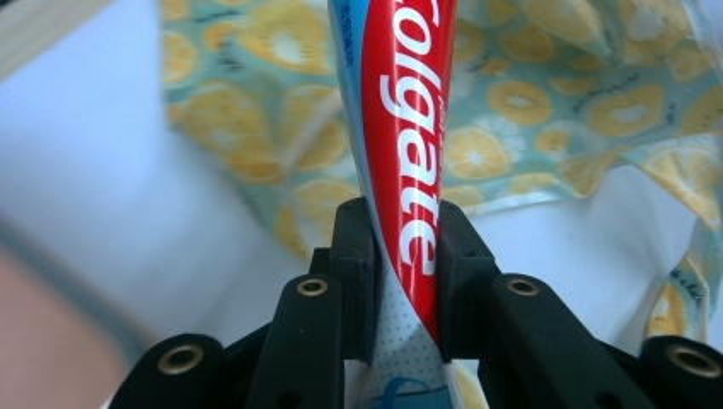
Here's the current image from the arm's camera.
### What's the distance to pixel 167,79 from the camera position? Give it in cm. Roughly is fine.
Along the camera's viewing axis, pixel 167,79 is 25 cm out.

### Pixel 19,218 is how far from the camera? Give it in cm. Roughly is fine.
In camera coordinates, pixel 19,218 has a depth of 22 cm.

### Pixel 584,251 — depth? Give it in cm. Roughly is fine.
The camera is separated from pixel 584,251 by 23 cm.

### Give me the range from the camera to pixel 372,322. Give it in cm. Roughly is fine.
The scene depth at pixel 372,322 is 8 cm.

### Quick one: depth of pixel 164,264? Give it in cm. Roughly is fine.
From where the picture was taken, pixel 164,264 is about 21 cm away.

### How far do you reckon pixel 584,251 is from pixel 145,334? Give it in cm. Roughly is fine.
The direct distance between pixel 584,251 and pixel 145,334 works out to 26 cm.

